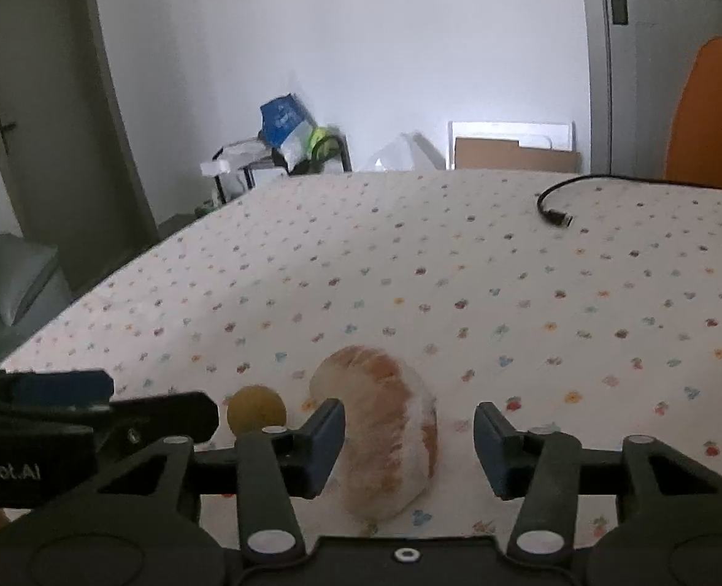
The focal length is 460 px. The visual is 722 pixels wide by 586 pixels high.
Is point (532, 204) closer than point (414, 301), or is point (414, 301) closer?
point (414, 301)

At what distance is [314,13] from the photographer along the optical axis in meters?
1.617

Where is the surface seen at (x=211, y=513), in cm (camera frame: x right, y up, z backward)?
(-6.3, -8.9, -16.5)

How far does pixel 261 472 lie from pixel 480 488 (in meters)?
0.103

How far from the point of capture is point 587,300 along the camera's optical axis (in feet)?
0.758

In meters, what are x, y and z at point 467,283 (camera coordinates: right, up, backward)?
(0.063, 0.006, -0.270)

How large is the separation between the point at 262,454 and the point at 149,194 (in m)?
2.832

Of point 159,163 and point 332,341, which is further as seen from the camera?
point 159,163

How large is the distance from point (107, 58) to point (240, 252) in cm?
271.3

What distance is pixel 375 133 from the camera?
1.802 meters

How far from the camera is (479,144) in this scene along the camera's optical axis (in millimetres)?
1546

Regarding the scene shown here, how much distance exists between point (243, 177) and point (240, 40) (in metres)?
0.707

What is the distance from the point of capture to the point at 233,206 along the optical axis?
49.9 centimetres

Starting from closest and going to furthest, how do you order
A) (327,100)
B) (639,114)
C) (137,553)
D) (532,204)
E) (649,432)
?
(137,553)
(649,432)
(532,204)
(639,114)
(327,100)

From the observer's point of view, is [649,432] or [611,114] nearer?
[649,432]

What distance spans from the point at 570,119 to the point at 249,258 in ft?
4.673

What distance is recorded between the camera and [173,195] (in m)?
2.572

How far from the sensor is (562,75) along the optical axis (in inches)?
52.01

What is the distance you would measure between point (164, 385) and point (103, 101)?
8.665ft

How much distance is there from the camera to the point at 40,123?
190.2cm

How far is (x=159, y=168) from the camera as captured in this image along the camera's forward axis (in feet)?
8.035

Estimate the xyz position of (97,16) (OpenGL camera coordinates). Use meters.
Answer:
(-1.580, 1.589, -1.980)

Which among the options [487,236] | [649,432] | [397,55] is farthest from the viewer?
[397,55]
